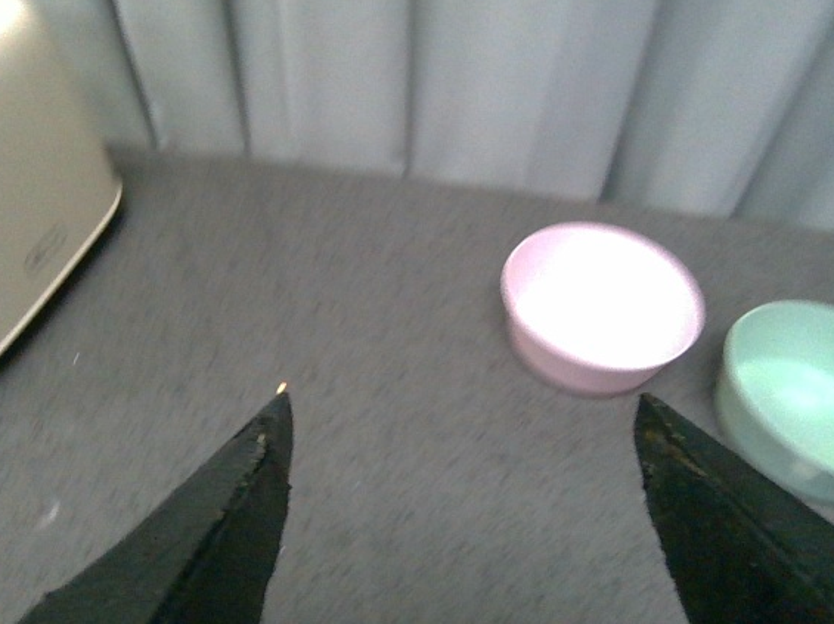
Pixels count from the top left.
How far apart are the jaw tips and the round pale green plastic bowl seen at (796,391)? 35.0 centimeters
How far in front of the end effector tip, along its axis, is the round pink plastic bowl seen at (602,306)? 26.6 centimeters
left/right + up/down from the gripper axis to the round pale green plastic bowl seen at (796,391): right by 23.2 centimeters / down by 17.1 centimeters
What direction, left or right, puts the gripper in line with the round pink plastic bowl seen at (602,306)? right
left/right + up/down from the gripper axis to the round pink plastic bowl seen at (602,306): right by 12.7 centimeters / down by 15.1 centimeters
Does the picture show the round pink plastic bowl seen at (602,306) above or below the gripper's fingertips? above
